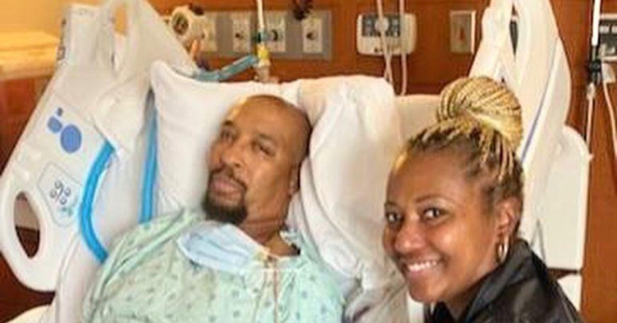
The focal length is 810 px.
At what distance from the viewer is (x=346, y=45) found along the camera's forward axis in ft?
8.03

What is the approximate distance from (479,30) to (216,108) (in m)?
0.81

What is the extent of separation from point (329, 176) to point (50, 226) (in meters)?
0.63

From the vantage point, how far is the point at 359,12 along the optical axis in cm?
239

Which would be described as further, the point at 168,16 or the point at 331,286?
the point at 168,16

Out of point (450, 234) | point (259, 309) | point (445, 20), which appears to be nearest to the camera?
point (450, 234)

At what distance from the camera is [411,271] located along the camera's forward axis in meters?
1.21

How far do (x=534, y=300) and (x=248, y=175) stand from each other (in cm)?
77

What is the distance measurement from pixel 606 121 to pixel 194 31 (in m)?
1.22

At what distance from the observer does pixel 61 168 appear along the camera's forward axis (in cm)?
179

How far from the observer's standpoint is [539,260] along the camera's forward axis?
4.02 ft

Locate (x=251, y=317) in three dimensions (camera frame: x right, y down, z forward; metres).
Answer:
(-0.11, 0.30, 1.59)

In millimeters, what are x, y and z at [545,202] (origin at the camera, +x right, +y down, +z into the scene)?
(518, 89, 1779)

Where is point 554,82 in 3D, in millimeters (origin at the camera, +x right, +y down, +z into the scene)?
(484, -156, 1602)

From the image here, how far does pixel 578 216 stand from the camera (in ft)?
5.79

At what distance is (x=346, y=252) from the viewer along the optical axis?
1.63 m

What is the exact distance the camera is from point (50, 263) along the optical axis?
179cm

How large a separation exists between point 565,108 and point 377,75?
0.83m

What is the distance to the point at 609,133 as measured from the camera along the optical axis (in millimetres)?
2135

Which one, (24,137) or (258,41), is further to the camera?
(258,41)

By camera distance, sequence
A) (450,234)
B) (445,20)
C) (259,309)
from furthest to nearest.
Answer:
(445,20) → (259,309) → (450,234)

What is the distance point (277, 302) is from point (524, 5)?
2.45ft
